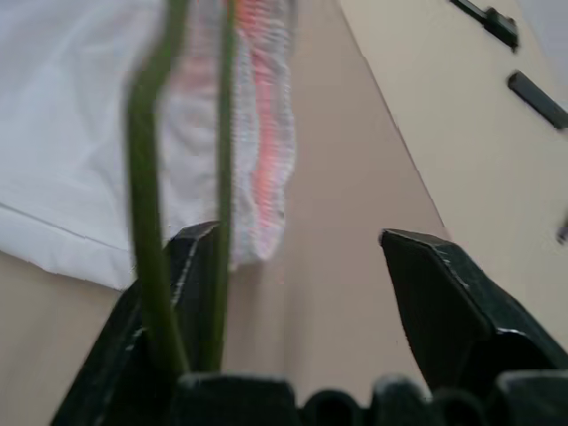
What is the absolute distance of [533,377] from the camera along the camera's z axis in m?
0.05

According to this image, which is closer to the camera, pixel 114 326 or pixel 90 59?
pixel 114 326

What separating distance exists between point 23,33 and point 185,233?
238 millimetres

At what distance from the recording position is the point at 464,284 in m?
0.06

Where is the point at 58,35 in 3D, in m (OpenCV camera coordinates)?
(-0.147, -0.115, 0.236)

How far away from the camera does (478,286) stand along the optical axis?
6.4 cm

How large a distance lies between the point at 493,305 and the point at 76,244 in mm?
199

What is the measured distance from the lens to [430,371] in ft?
0.24

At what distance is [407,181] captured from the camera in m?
0.34

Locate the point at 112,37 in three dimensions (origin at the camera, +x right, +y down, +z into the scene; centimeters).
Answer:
(-11.8, -12.0, 24.9)

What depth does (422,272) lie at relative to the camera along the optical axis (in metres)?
0.08

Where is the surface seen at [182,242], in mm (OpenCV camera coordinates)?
(-20, 7, 72)

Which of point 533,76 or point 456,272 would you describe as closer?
point 456,272

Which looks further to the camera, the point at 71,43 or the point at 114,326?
the point at 71,43

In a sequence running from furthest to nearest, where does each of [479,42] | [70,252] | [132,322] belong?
[479,42]
[70,252]
[132,322]

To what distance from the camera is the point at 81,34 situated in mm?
242

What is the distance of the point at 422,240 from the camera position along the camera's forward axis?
0.08 metres

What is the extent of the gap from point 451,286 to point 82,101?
244 mm

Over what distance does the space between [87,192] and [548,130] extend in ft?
2.00

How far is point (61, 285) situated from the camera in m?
0.19

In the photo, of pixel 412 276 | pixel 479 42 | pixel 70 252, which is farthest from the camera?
pixel 479 42

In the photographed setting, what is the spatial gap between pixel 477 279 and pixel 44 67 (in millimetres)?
267
